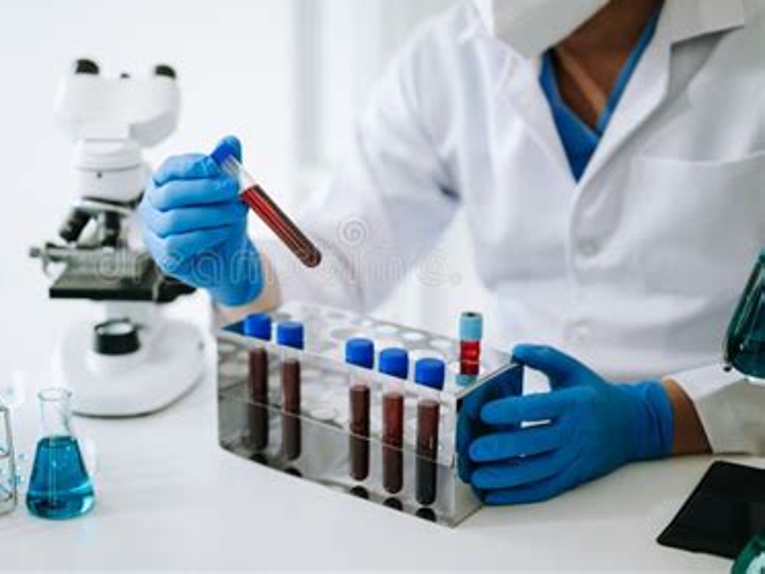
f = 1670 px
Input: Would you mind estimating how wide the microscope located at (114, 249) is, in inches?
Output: About 5.7 in
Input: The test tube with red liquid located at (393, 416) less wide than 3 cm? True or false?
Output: True
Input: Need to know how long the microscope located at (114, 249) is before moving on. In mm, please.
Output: About 319 mm
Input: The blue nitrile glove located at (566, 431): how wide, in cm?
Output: About 11.3 cm
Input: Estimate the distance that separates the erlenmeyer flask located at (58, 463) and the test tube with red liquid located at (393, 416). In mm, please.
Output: About 269 mm
